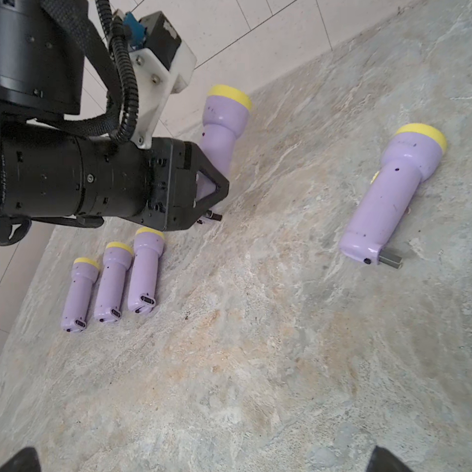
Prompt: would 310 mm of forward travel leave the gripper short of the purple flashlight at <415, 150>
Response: no

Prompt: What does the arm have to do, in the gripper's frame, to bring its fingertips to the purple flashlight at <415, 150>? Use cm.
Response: right: 19 cm / up: 5 cm / forward: 24 cm

